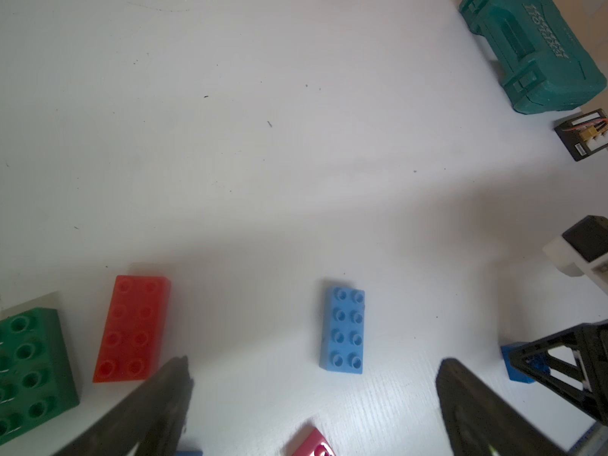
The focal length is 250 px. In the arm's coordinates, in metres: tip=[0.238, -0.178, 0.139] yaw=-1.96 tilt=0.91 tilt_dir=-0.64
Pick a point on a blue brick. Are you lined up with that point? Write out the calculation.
Blue brick: pixel (342, 345)
Going straight down, the gripper lands at: (266, 355)
Gap right in the picture ≈ 0.058 m
Gap up in the picture ≈ 0.006 m
Picture right, in the arm's axes = (cos(yaw), sin(yaw)) = (cos(-1.96), sin(-1.96)) = (-0.379, -0.925)
Picture up, in the arm's axes = (-sin(yaw), cos(yaw)) = (0.925, -0.379)
Move = gap right * picture right + gap up * picture up = 0.058 * (-0.379, -0.925) + 0.006 * (0.925, -0.379) = (-0.016, -0.056) m
Target = tip + move = (0.238, -0.178) + (-0.016, -0.056) = (0.222, -0.234) m
Distance to move = sqrt((-0.016)^2 + (-0.056)^2) = 0.058 m
Lined up (within 0.02 m)? 0.058 >= 0.02, so no
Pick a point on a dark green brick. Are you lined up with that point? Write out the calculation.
Dark green brick: pixel (20, 353)
Going straight down, the gripper lands at: (266, 355)
Gap right in the picture ≈ -0.152 m
Gap up in the picture ≈ 0.004 m
Picture right, in the arm's axes = (cos(yaw), sin(yaw)) = (cos(-1.96), sin(-1.96)) = (-0.379, -0.925)
Picture up, in the arm's axes = (-sin(yaw), cos(yaw)) = (0.925, -0.379)
Move = gap right * picture right + gap up * picture up = -0.152 * (-0.379, -0.925) + 0.004 * (0.925, -0.379) = (0.061, 0.139) m
Target = tip + move = (0.238, -0.178) + (0.061, 0.139) = (0.299, -0.039) m
Distance to move = sqrt(0.061^2 + 0.139^2) = 0.152 m
Lined up (within 0.02 m)? 0.152 >= 0.02, so no
